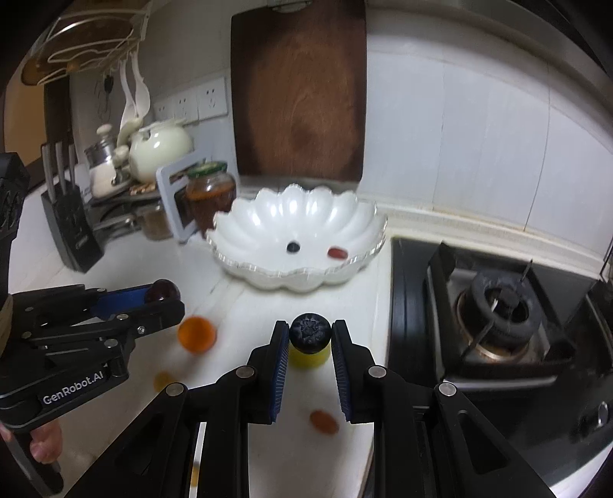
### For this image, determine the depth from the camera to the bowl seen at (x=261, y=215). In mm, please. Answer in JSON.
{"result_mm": 448}

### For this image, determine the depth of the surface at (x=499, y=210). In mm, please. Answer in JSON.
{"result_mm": 378}

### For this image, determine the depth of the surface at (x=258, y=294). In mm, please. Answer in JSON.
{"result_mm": 326}

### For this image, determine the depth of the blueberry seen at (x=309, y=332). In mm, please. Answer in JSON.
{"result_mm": 117}

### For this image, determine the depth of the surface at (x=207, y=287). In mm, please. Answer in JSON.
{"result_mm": 340}

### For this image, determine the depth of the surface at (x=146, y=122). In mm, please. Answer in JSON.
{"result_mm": 466}

